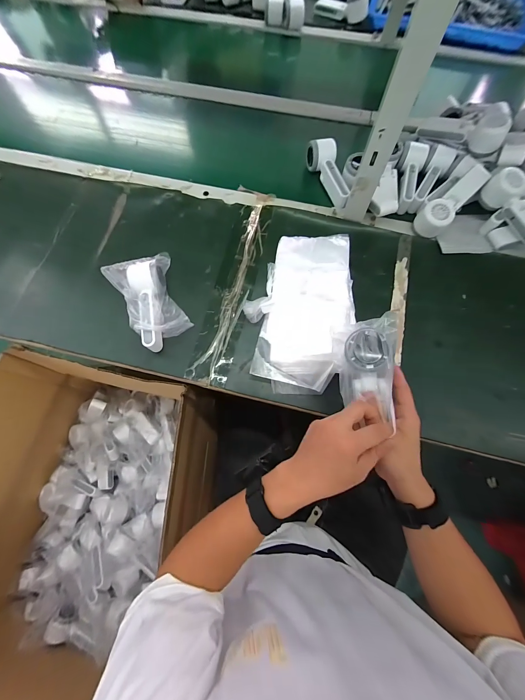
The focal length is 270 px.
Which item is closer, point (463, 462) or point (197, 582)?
point (197, 582)

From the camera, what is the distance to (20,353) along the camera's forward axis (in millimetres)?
610

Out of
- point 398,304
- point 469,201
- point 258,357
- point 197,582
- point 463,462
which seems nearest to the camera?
point 197,582

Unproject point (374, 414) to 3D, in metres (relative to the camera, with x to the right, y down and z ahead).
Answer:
(0.134, 0.077, 0.323)

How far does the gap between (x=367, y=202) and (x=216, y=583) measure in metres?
0.647

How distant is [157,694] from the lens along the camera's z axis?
0.682 ft

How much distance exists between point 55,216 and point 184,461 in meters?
0.599

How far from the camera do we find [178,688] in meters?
0.212

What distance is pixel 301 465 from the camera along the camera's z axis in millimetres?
315

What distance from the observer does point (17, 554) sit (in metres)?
0.747

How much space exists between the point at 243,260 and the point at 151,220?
225 mm

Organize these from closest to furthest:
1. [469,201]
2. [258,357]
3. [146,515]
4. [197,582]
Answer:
[197,582], [258,357], [469,201], [146,515]

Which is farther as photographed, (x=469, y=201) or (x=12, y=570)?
(x=12, y=570)

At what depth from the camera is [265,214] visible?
570 mm

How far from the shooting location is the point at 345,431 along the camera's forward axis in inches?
11.67

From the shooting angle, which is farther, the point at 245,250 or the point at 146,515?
the point at 146,515

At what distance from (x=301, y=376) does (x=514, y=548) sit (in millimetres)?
1134

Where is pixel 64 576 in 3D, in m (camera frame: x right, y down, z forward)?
(-0.502, 0.576, 0.685)

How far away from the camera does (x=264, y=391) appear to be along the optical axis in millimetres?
467

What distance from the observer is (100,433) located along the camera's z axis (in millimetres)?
785

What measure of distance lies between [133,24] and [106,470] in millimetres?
1424

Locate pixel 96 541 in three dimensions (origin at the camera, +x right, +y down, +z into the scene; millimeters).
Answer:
(-441, 510, 720)

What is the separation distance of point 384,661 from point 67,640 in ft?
2.761
